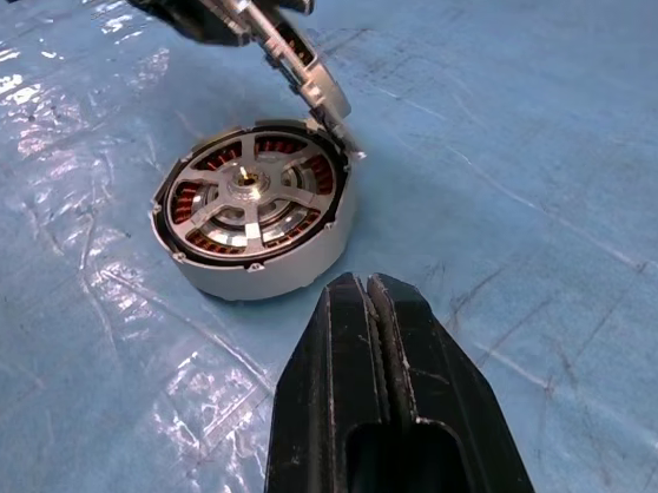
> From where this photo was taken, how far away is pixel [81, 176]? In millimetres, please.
approximately 287 millimetres
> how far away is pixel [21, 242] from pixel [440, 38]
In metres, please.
approximately 0.299 metres
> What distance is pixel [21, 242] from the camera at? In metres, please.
approximately 0.256 metres
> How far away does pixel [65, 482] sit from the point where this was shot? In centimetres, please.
approximately 17.2 centimetres
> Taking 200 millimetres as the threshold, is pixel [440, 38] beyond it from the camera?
yes
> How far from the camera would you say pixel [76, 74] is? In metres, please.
approximately 0.377 metres
